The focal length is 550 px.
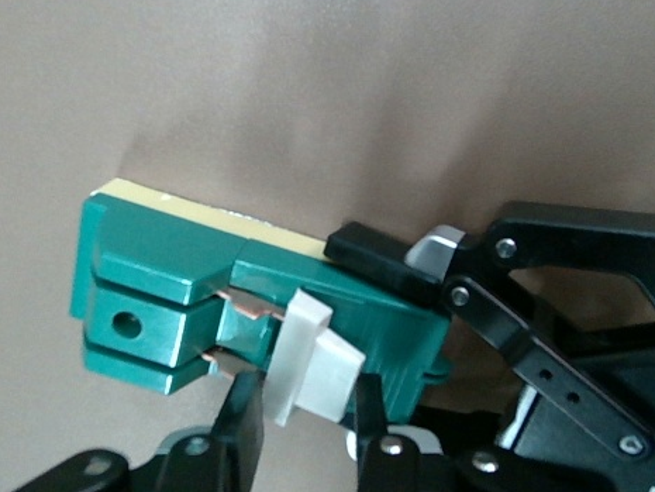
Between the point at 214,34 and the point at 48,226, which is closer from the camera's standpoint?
the point at 214,34

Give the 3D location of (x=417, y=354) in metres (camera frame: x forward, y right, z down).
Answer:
(0.168, 0.028, 0.033)

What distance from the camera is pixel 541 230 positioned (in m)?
0.140

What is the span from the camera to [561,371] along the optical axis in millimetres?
142

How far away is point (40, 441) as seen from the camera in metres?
0.234

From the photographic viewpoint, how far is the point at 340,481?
0.226 meters

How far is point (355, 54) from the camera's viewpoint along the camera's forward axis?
0.541 ft

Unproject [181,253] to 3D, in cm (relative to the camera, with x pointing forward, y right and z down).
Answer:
(15.6, -4.1, 0.2)

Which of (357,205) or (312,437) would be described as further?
(312,437)

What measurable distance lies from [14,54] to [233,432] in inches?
5.52

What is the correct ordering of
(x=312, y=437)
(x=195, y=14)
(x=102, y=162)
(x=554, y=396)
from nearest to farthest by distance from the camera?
(x=554, y=396), (x=195, y=14), (x=102, y=162), (x=312, y=437)

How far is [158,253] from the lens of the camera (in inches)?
6.03

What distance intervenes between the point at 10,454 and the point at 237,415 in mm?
157

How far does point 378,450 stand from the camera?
11.8 cm

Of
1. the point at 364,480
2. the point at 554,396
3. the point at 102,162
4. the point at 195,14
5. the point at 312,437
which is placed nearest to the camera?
the point at 364,480

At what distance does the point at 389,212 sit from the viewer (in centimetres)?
18.2

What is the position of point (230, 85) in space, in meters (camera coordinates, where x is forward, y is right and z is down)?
(0.172, -0.031, -0.051)

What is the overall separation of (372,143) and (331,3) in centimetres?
4.4

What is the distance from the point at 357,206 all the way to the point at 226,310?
5.5 centimetres

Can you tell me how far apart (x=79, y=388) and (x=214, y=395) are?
0.055 metres

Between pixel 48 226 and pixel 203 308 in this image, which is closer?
pixel 203 308

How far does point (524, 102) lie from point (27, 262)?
0.183 metres

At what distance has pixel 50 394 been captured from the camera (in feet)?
0.736
